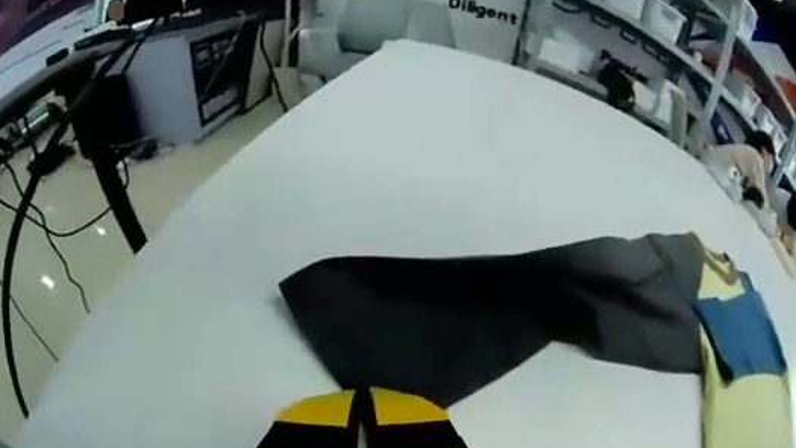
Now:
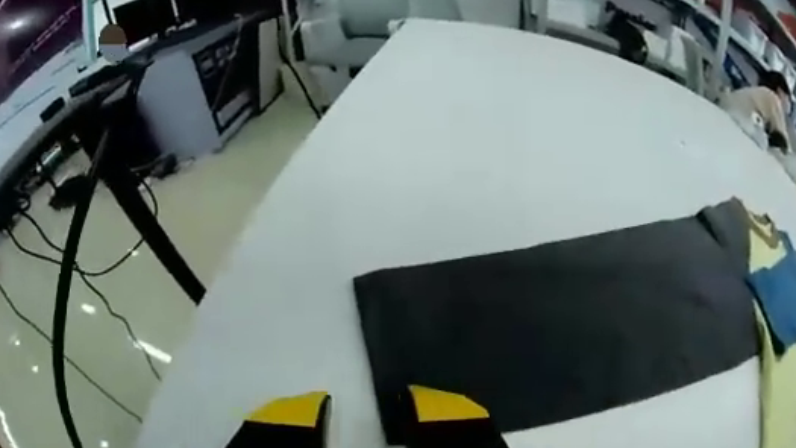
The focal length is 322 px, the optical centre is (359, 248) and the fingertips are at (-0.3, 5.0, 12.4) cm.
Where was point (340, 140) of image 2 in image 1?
[304, 133]
